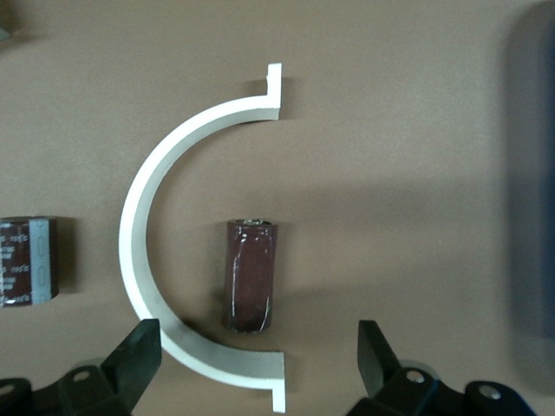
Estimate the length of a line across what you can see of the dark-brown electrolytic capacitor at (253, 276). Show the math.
True span ≈ 2.7 cm
Opposite edges: (225, 275), (273, 277)
Apparent span = √((273 - 225)² + (277 - 275)²) = 48 px
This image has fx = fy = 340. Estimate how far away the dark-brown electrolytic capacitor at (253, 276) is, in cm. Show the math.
Depth = focal length · true span / apparent span = 340 · 2.7 / 48 = 19.1 cm
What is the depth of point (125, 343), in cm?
12.7
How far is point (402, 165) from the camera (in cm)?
21.2
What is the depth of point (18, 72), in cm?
19.3
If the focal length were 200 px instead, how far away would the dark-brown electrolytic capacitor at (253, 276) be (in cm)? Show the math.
Depth = focal length · true span / apparent span = 200 · 2.7 / 48 = 11.2 cm
